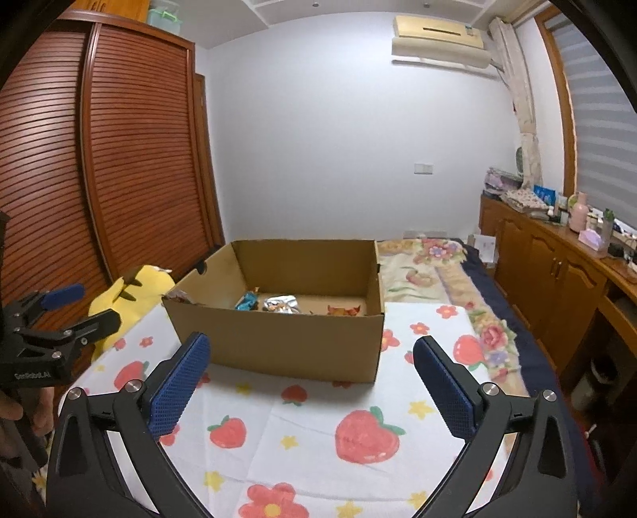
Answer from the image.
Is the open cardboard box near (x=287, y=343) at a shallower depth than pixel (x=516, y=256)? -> yep
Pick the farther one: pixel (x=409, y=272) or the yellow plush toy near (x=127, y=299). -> pixel (x=409, y=272)
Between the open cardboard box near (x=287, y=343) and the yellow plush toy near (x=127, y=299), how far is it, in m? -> 0.70 metres
